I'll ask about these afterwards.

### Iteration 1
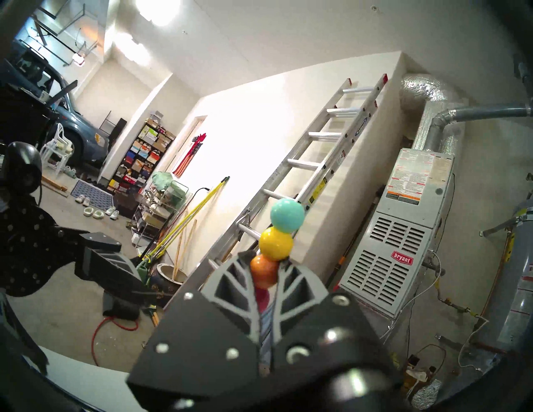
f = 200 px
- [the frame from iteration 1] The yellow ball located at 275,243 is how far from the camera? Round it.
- 0.1m
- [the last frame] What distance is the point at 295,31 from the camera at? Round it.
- 2.1m

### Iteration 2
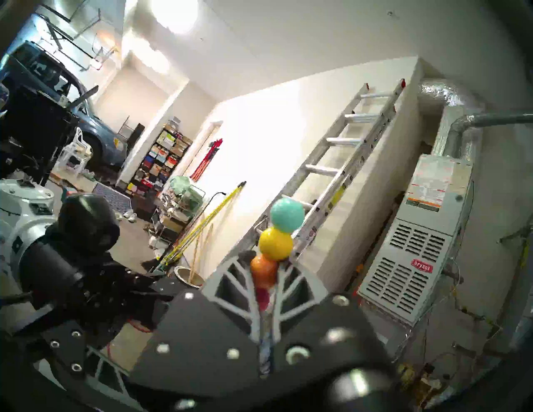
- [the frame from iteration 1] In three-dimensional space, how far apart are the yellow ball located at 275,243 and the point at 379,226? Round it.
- 1.3m
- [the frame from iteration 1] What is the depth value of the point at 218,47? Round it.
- 3.0m
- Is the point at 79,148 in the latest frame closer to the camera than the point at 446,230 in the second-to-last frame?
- no
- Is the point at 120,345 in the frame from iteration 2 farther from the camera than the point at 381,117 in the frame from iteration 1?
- no
